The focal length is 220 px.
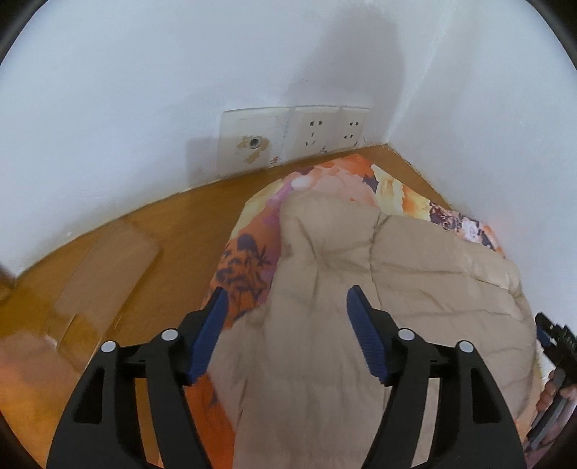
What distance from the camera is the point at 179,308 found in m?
0.170

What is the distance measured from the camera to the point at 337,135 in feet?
1.077

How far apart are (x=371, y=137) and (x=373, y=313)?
400 mm

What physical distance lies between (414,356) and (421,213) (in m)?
0.260

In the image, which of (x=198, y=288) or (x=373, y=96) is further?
(x=373, y=96)

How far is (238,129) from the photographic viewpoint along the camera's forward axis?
22.1 centimetres

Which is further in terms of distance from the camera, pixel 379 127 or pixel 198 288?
pixel 379 127

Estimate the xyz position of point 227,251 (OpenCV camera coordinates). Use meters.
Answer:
(-0.052, 0.012, 0.194)

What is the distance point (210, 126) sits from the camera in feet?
0.654

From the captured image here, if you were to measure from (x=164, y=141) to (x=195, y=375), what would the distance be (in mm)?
208

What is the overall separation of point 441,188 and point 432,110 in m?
0.156

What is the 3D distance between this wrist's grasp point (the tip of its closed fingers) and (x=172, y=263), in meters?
0.125

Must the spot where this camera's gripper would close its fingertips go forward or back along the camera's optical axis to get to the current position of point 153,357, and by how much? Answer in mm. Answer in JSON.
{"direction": "back", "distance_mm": 71}

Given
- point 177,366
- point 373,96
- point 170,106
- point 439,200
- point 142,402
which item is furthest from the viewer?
point 439,200

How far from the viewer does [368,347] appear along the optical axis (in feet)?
0.260

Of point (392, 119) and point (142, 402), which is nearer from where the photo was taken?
point (142, 402)

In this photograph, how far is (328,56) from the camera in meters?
0.194

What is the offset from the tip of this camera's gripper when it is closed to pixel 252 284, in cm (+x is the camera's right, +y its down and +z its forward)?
(-2.7, 0.3, 4.6)

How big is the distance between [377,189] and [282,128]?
14.0 centimetres

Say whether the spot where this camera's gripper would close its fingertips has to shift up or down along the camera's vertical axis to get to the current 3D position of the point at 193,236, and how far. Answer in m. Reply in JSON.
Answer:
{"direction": "up", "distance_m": 0.036}

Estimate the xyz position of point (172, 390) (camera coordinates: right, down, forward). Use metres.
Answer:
(-0.034, 0.045, 0.048)

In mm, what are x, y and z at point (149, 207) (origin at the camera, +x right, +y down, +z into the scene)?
(-158, -36, 221)

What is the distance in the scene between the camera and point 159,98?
14.5cm

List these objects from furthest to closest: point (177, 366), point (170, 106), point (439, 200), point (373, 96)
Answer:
1. point (439, 200)
2. point (373, 96)
3. point (170, 106)
4. point (177, 366)

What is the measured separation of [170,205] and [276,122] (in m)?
0.158

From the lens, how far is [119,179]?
0.588 ft

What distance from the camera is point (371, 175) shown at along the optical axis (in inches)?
10.56
